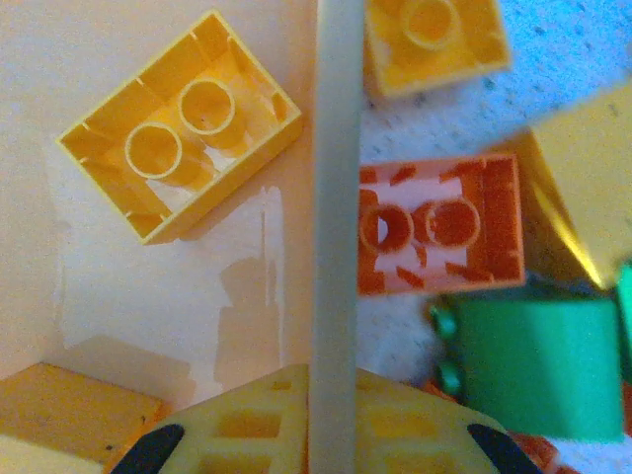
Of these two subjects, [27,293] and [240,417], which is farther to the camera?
[27,293]

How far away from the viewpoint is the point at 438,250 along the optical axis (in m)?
0.102

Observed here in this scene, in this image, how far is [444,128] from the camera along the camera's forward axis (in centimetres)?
11.3

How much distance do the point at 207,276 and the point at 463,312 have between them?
71 millimetres

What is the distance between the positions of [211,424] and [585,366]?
0.079 metres

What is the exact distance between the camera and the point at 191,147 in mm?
102

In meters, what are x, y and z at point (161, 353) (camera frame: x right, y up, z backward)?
(-0.045, -0.033, -0.112)

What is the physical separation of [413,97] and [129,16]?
0.084 metres

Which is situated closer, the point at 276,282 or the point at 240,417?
the point at 240,417

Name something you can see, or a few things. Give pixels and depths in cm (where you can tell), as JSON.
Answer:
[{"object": "green lego", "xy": [538, 364], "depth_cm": 8.7}, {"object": "yellow lego", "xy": [178, 127]}, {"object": "red-orange lego", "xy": [439, 227], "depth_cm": 10.1}]

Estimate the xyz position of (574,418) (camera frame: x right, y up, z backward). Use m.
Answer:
(0.058, -0.040, -0.086)

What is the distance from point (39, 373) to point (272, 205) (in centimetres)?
8.1

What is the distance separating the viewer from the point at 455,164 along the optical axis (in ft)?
0.307

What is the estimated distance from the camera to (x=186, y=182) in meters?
0.104

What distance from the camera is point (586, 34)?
0.111 metres

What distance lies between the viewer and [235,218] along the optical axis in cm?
11.1

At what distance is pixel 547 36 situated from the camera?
111 mm

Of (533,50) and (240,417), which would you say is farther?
(533,50)
